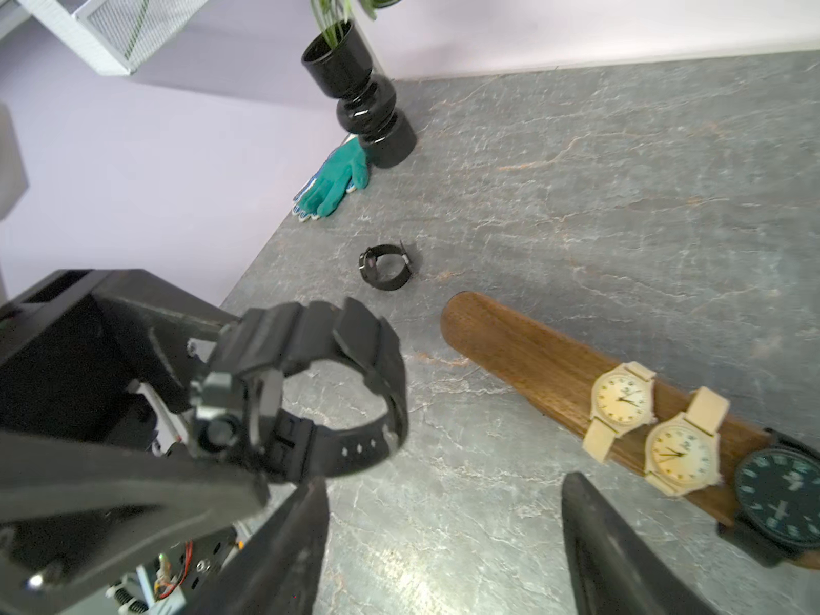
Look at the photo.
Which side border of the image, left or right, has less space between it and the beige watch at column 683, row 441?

right

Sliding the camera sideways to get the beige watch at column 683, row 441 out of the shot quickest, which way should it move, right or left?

left

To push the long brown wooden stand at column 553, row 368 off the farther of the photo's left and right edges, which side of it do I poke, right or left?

right

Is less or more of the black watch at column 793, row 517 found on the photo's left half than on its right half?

less

